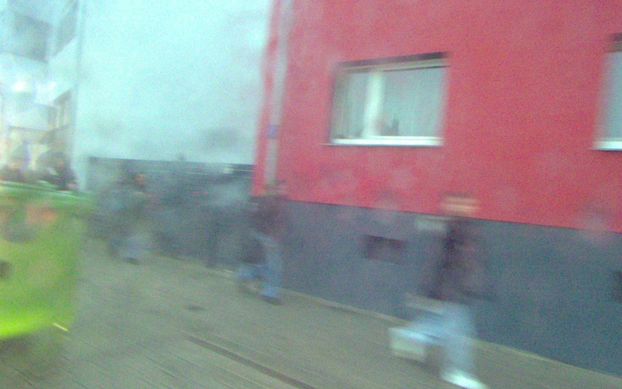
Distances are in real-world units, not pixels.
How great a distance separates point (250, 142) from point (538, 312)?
1088cm

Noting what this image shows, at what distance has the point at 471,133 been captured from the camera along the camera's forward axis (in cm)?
522

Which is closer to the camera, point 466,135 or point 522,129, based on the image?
point 522,129

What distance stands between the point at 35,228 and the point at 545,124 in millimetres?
5065

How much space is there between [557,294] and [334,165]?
3.38m

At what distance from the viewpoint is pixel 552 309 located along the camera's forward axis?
4522 millimetres

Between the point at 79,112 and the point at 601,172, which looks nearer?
the point at 601,172

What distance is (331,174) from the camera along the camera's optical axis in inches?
252

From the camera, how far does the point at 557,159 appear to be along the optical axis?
15.2 feet

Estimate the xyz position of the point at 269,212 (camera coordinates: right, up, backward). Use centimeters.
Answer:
(-56, -25, -589)

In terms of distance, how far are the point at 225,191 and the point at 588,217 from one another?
18.6 feet

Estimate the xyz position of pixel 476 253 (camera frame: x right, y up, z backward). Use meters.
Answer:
(1.49, -0.51, -3.72)

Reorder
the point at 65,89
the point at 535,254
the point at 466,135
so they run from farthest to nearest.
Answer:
the point at 65,89 → the point at 466,135 → the point at 535,254

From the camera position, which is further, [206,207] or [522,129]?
[206,207]

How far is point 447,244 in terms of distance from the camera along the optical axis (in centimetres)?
368

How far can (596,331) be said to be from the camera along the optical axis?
4.25 meters

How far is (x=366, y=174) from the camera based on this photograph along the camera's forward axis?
6.04m

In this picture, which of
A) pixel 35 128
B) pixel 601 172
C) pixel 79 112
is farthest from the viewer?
pixel 35 128

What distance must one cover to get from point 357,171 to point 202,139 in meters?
7.88

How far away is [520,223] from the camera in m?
4.80

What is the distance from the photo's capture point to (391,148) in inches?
230

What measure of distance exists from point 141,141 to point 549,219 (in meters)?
10.2

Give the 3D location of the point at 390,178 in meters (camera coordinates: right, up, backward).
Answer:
(1.10, 0.21, -5.84)
